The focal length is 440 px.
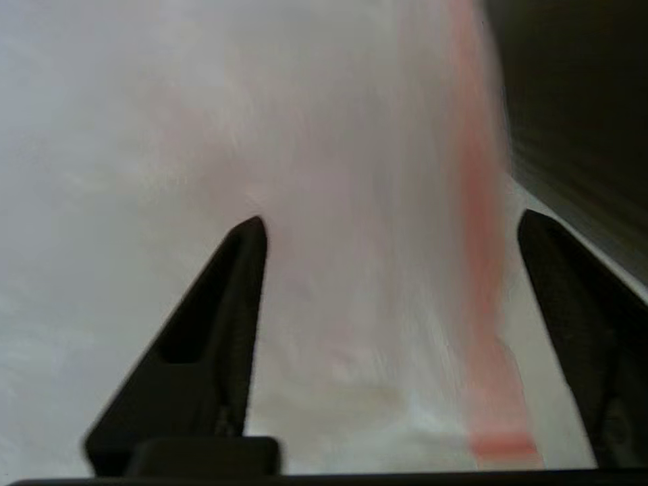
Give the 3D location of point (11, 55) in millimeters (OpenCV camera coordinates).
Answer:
(-137, -82, 202)

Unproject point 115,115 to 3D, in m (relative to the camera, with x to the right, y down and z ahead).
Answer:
(-0.100, -0.062, 0.219)

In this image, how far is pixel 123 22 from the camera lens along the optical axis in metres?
0.204

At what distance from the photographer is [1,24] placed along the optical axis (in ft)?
0.645

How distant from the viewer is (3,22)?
196mm

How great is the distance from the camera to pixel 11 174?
225mm

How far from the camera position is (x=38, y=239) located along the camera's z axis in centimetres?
23.7

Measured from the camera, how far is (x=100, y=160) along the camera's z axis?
0.226 meters

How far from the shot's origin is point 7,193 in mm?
230

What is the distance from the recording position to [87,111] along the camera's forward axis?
217 millimetres

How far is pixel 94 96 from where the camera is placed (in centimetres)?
21.4
